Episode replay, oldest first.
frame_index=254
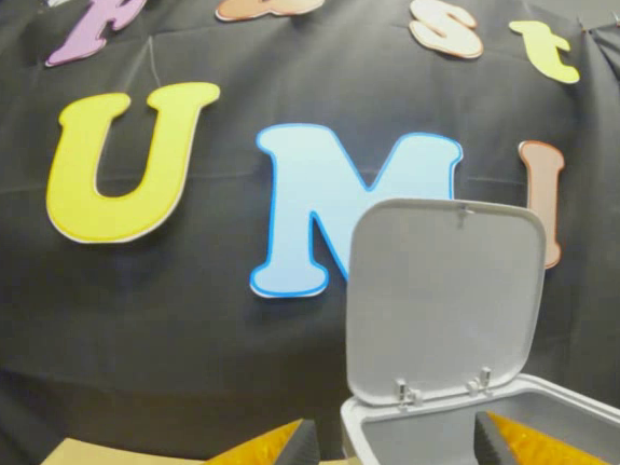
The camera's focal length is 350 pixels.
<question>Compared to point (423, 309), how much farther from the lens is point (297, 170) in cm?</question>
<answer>28.7 centimeters</answer>
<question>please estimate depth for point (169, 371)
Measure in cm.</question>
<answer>53.3 centimeters</answer>
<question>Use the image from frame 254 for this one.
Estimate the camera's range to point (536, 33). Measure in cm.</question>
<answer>70.5 centimeters</answer>
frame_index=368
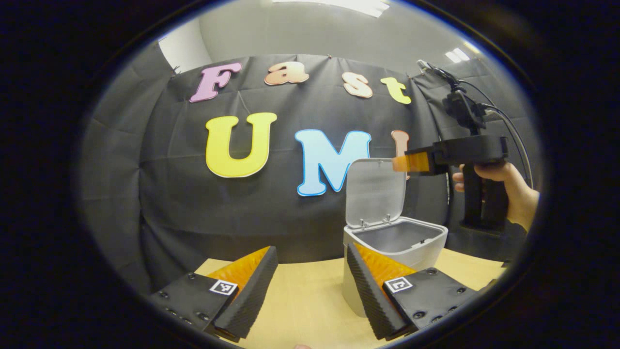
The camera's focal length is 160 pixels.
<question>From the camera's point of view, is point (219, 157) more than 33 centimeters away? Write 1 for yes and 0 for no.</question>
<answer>1</answer>
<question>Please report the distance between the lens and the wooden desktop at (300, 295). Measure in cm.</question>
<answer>39.7 centimeters</answer>
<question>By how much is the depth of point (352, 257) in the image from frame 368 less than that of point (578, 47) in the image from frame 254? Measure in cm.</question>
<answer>62.7 centimeters</answer>
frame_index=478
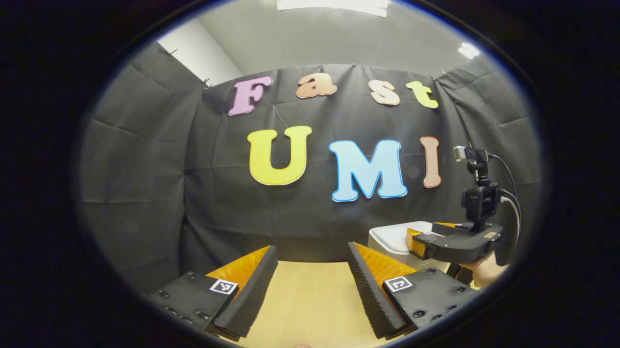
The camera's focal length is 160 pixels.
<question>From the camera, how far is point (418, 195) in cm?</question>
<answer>70.3 centimeters</answer>
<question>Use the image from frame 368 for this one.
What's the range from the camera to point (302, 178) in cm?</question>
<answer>67.9 centimeters</answer>
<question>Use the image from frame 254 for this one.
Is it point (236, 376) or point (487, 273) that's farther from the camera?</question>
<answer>Point (236, 376)</answer>
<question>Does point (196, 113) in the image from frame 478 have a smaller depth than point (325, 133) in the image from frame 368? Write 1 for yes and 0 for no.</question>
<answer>0</answer>
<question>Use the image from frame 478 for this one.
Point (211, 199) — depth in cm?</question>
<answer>79.0 centimeters</answer>
